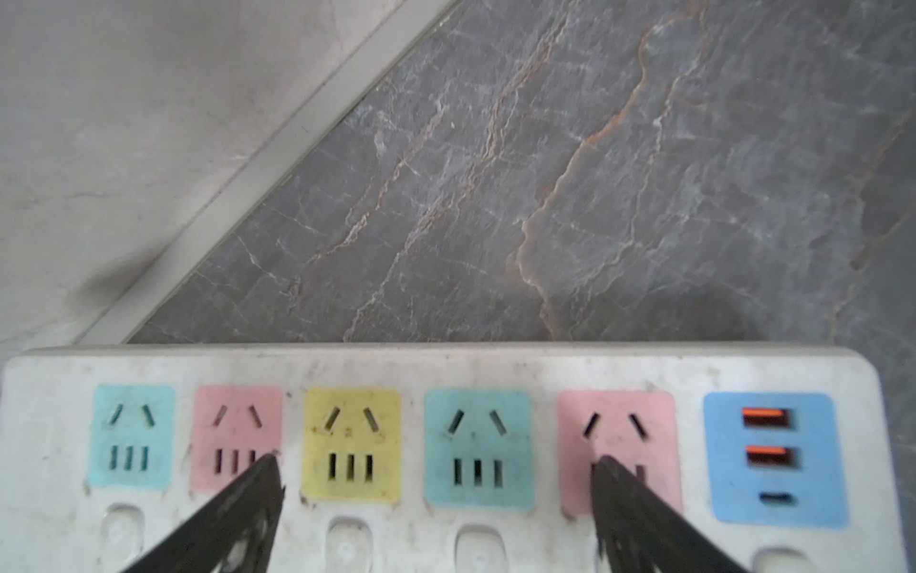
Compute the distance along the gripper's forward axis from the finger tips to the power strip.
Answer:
approx. 0.010 metres
